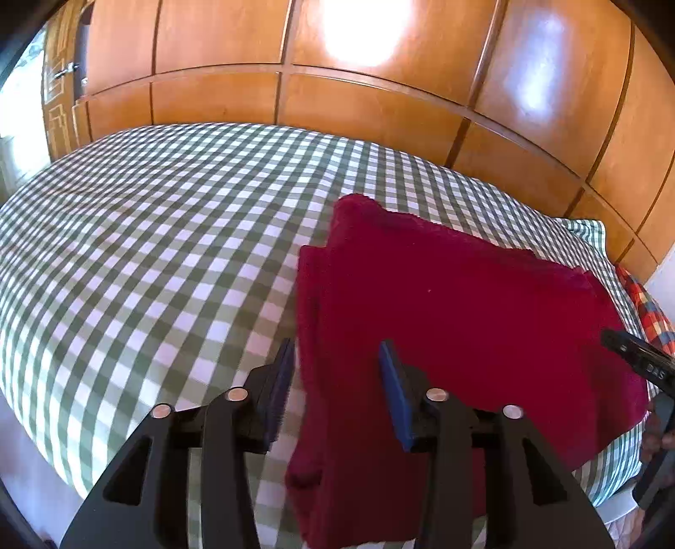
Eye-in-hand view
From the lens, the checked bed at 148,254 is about 18.3cm away.
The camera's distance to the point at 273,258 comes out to 20.6cm.
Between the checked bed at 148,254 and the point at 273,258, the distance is 11.8cm.
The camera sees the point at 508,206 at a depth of 41.0cm.
